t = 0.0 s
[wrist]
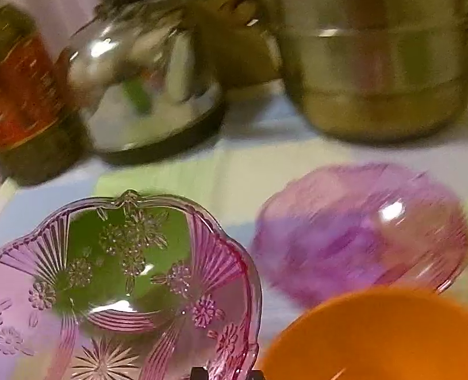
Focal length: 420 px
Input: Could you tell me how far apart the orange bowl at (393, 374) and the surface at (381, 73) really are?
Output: 309 mm
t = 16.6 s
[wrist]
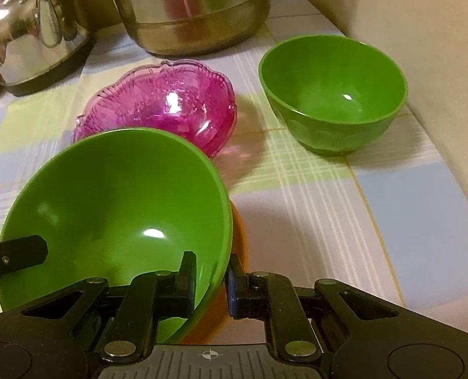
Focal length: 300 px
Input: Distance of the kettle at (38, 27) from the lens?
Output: 378 mm
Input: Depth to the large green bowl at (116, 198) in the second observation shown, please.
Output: 191 mm
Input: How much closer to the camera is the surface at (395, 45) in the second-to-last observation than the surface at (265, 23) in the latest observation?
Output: 87 mm
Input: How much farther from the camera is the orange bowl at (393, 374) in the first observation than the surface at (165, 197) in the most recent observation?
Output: 51 mm
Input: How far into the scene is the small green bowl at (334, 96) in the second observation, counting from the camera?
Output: 335 mm
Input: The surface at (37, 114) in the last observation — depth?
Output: 437 mm
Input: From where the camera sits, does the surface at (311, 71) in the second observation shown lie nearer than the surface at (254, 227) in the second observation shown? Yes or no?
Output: no
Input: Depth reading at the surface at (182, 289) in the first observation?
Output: 196 mm
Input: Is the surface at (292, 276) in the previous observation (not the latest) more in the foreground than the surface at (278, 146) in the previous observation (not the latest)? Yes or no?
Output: yes
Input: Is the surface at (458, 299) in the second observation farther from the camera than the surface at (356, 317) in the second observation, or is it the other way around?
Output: the surface at (458, 299) in the second observation
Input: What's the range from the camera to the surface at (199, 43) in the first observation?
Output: 568 mm
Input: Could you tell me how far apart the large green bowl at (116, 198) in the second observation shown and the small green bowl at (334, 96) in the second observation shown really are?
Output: 268 mm
